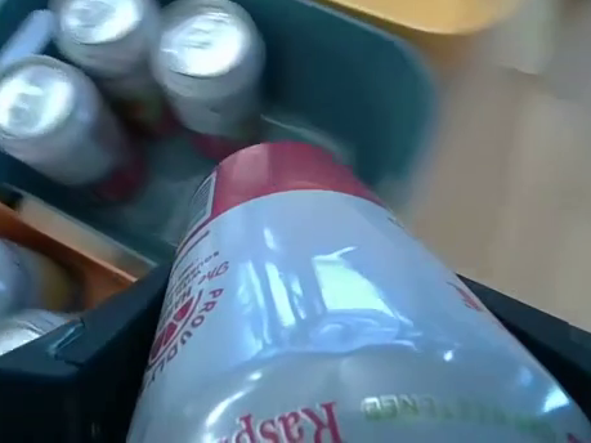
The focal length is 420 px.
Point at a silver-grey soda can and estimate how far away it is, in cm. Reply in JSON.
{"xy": [50, 122], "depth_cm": 23.5}
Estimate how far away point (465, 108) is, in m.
0.364
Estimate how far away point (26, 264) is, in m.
0.246
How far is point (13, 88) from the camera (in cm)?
24.1
